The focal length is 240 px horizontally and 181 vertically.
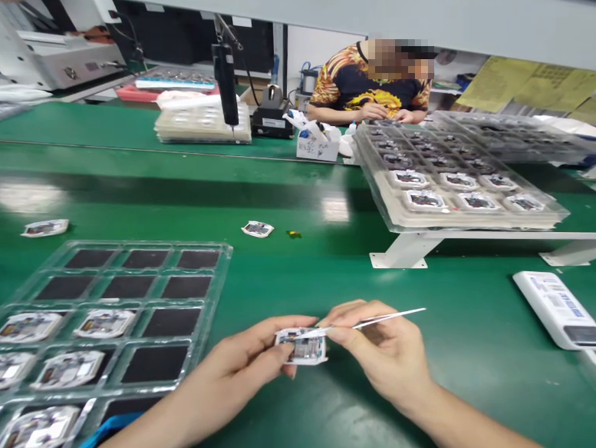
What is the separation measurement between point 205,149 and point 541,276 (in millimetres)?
867

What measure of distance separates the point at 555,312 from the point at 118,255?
0.670m

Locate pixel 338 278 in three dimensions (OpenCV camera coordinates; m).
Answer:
(0.068, 0.114, 0.387)

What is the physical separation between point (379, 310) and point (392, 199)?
16.7 cm

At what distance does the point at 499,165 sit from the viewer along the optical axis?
14.21 inches

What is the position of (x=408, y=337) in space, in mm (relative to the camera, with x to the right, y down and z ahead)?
(97, 131, 203)

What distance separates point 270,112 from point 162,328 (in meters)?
0.707

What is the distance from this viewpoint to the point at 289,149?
28.32 inches

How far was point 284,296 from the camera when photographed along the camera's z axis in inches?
14.36

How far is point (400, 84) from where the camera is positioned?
3.049ft

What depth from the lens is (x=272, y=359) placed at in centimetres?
20.7

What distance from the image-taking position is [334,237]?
45.4 centimetres

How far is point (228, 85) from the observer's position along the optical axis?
1.817ft

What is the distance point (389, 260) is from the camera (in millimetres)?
404

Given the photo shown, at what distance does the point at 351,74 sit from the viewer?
90.6 cm

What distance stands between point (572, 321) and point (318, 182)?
0.648 meters

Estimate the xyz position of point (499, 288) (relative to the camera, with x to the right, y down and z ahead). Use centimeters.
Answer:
(34.6, 14.7, 37.7)

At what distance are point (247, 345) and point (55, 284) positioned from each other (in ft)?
1.059
